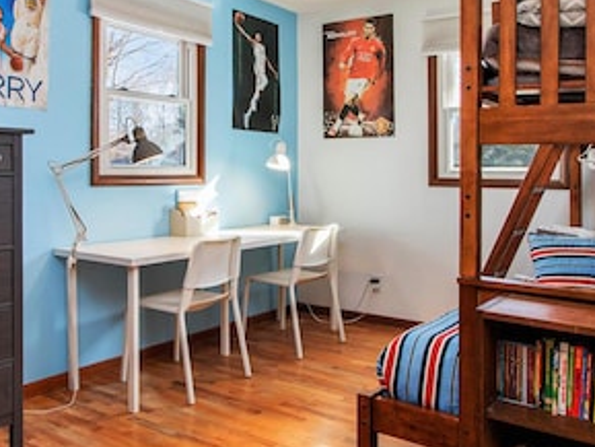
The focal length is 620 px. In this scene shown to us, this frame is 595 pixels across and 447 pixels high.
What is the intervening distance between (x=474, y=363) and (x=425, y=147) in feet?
9.23

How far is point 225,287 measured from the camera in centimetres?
369

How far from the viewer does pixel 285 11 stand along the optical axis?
4.86 metres

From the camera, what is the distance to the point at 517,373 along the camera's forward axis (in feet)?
6.35

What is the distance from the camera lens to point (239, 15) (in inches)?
172

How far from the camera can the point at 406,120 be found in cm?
461

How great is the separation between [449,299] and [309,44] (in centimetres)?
229

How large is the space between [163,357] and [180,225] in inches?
31.9

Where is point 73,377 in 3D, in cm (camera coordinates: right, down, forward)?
(-116, 78, 323)

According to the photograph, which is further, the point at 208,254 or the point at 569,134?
the point at 208,254

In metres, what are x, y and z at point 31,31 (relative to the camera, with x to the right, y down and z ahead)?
(-1.35, -0.97, 3.01)

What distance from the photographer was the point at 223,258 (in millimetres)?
3257

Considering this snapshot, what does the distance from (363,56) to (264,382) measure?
2619 mm

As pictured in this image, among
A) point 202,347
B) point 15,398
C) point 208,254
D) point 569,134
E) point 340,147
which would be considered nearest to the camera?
point 569,134

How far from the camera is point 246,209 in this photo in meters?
4.58

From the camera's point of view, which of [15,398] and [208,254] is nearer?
[15,398]

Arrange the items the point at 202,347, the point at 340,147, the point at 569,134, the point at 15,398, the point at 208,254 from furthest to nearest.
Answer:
the point at 340,147 → the point at 202,347 → the point at 208,254 → the point at 15,398 → the point at 569,134

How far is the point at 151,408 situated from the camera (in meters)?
3.06

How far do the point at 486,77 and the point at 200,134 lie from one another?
2.50 metres

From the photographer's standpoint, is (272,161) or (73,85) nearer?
(73,85)

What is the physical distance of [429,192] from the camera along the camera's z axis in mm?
4551

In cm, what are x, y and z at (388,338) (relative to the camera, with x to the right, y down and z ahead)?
(62, 78, 438)

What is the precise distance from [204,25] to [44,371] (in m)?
2.31
